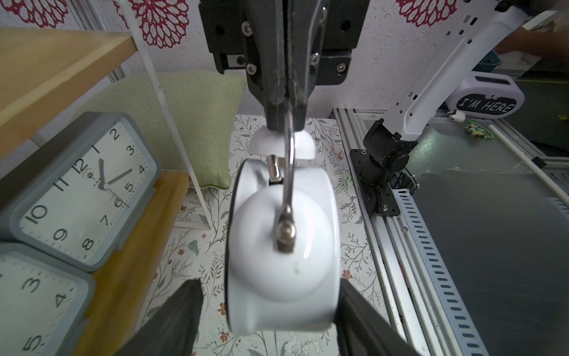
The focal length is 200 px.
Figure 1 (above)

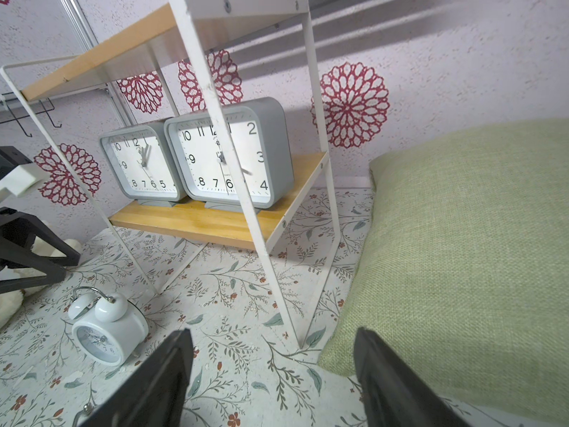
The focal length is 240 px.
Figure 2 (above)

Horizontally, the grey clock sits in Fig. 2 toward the left.
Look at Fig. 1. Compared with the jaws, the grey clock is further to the left in the image.
